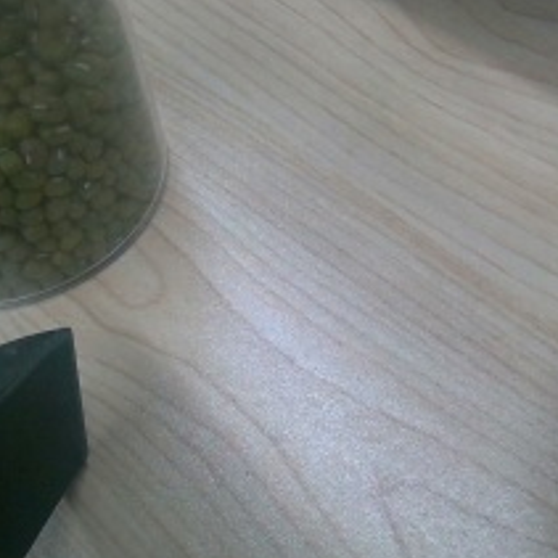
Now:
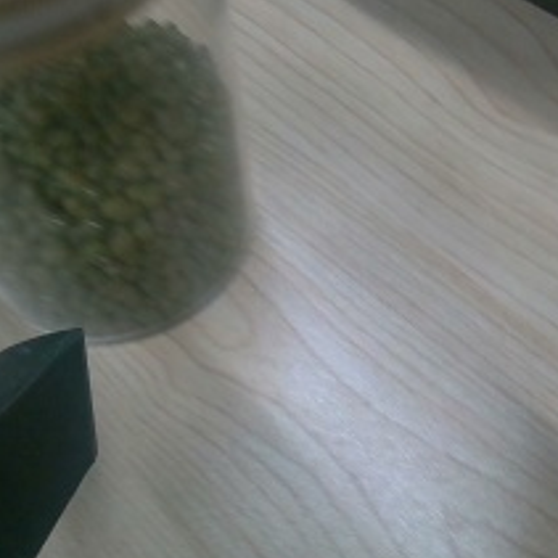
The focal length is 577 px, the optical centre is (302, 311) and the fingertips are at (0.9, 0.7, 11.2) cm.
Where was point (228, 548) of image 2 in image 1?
[131, 526]
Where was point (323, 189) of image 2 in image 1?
[244, 133]
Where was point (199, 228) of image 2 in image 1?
[85, 165]
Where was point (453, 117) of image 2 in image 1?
[387, 55]
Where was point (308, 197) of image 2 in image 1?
[227, 142]
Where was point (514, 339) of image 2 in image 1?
[455, 283]
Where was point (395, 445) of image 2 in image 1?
[321, 404]
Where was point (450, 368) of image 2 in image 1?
[383, 317]
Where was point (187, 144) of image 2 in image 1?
[63, 65]
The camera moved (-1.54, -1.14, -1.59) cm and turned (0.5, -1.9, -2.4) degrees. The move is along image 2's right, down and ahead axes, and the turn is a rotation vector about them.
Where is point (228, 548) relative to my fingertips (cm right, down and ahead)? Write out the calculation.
In image 1: (131, 526)
Lens distortion: small
With the camera's turn undone = (131, 526) rotated by (-0.5, 1.9, 2.4) degrees = (142, 523)
Disparity in x = 142 - 228 = -86 px
Pixels from centre = 142 - 302 = -160 px
Depth = (focal length × move right - pixels from centre × move ahead) / disparity = (577 × (-1.54) - (-160) × (-1.59)) / (-86) = (-888.58 - 254.4) / (-86) = -1142.98 / (-86) = 13.3 cm
Right of the camera = (x - centre x) × depth / focal length = (228 - 302) × 13.3 / 577 = -1.7 cm
Down from the camera = (y - centre y) × depth / focal length = (548 - 311) × 13.3 / 577 = 5.5 cm
From the fingertips = (right, down, depth) - fingertips = (-1.7, 5.5, 13.3) - (0.9, 0.7, 11.2) = (-2.6, 4.8, 2.1) cm
Between the fingers? no
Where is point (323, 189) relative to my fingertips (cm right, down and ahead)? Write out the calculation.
In image 1: (244, 133)
Lens distortion: small
With the camera's turn undone = (244, 133) rotated by (-0.5, 1.9, 2.4) degrees = (271, 137)
Disparity in x = 271 - 323 = -52 px
Pixels from centre = 271 - 302 = -31 px
Depth = (focal length × move right - pixels from centre × move ahead) / disparity = (577 × (-1.54) - (-31) × (-1.59)) / (-52) = (-888.58 - 49.29) / (-52) = -937.87 / (-52) = 18.0 cm
Right of the camera = (x - centre x) × depth / focal length = (323 - 302) × 18.0 / 577 = 0.7 cm
Down from the camera = (y - centre y) × depth / focal length = (189 - 311) × 18.0 / 577 = -3.8 cm
From the fingertips = (right, down, depth) - fingertips = (0.7, -3.8, 18.0) - (0.9, 0.7, 11.2) = (-0.2, -4.5, 6.8) cm
Between the fingers? no
